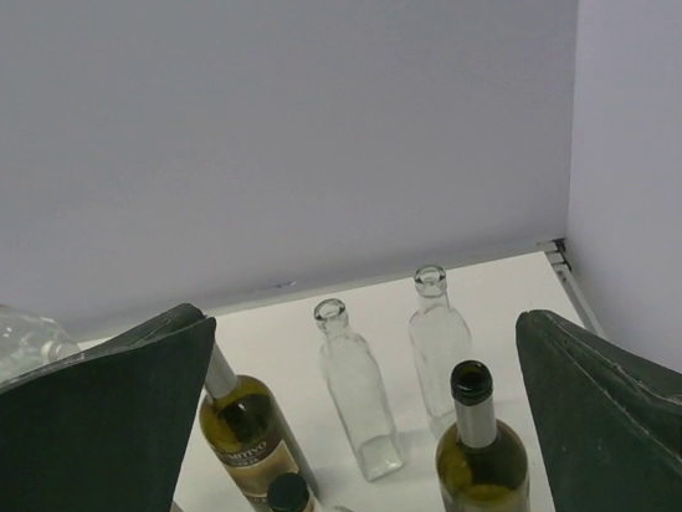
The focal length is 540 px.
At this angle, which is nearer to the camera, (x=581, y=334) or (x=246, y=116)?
(x=581, y=334)

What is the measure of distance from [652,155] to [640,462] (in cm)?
56.4

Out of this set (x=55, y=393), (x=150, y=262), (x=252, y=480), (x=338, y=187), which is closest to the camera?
(x=55, y=393)

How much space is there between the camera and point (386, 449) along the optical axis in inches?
23.67

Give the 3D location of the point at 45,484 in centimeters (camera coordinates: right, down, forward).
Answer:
(-3.9, 3.0, 7.3)

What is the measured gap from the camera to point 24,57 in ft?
2.209

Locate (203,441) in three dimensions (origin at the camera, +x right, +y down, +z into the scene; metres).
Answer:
(-0.182, 0.247, 0.726)

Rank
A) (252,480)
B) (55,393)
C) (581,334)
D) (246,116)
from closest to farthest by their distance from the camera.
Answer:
(55,393) < (581,334) < (252,480) < (246,116)

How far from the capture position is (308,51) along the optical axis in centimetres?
68.1

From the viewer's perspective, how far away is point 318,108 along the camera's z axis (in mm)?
731

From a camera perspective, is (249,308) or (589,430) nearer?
(589,430)

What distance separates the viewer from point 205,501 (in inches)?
25.92

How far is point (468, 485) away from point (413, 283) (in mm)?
480

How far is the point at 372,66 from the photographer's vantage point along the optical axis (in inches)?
27.34

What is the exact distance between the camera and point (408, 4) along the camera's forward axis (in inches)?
25.47

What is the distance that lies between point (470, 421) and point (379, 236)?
53.1 centimetres

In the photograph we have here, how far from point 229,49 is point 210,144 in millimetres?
140

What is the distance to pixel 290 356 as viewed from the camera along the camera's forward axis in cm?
80.4

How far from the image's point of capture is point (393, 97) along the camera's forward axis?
724 mm

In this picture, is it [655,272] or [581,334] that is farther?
[655,272]

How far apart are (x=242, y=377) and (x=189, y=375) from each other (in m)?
0.391

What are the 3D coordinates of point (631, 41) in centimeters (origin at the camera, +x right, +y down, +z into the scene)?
(31.0, -22.8, 54.6)

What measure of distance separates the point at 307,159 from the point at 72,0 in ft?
1.122
